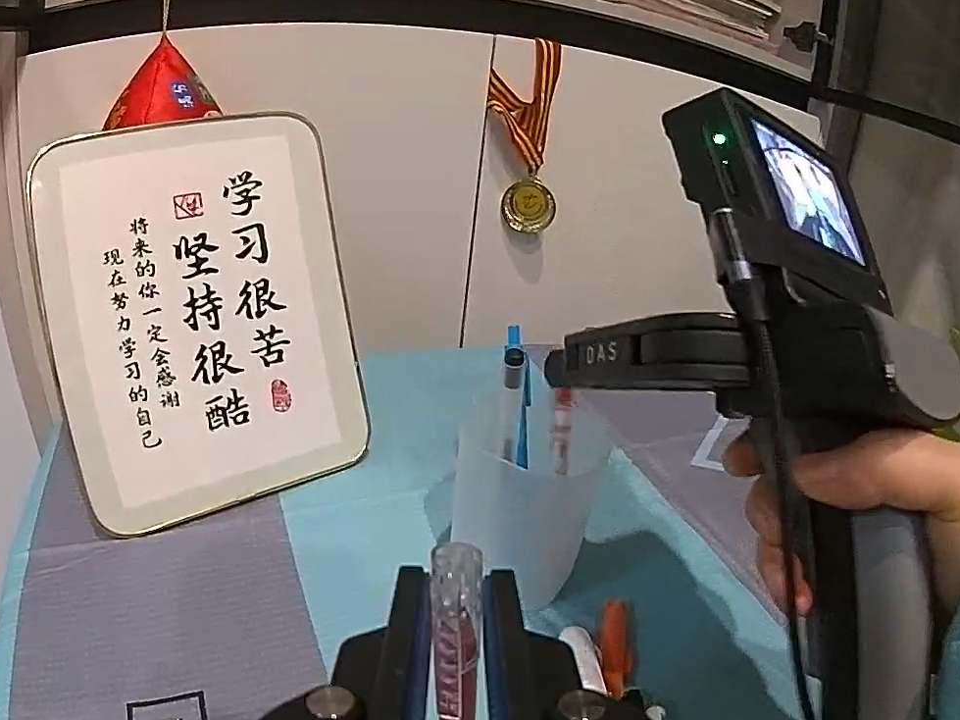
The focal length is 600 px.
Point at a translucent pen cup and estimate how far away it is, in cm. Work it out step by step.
Location: (529, 514)
Opposite edges: (456, 468), (589, 511)
Apparent size = sqrt((589 - 456)^2 + (511 - 468)^2) = 140 px
Real size: about 6.8 cm
Distance from the camera = focal length * real size / apparent size = 600 * 6.8 / 140 = 29.1 cm
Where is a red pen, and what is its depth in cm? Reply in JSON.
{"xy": [458, 563], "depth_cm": 12.0}
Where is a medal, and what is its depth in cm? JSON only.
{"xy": [529, 209], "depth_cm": 65.7}
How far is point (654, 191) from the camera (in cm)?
70.1
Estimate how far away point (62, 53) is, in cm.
41.7
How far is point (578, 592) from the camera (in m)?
0.332
